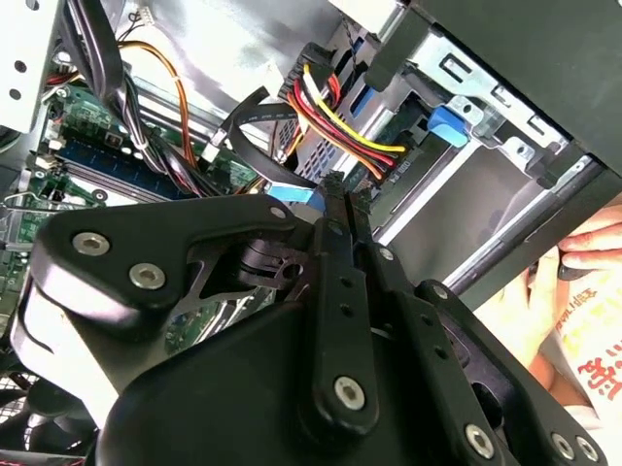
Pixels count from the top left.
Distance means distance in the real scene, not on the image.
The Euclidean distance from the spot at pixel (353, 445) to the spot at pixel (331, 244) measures 6 cm.
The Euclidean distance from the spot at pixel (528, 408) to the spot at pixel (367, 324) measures 4 cm.
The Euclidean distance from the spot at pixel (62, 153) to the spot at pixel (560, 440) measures 30 cm.
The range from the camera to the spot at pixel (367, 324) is 8 cm.
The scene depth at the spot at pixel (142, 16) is 25 cm.
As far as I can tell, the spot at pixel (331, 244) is 11 cm from the camera.
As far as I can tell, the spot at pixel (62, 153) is 26 cm from the camera.
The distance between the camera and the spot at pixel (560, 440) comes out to 8 cm.
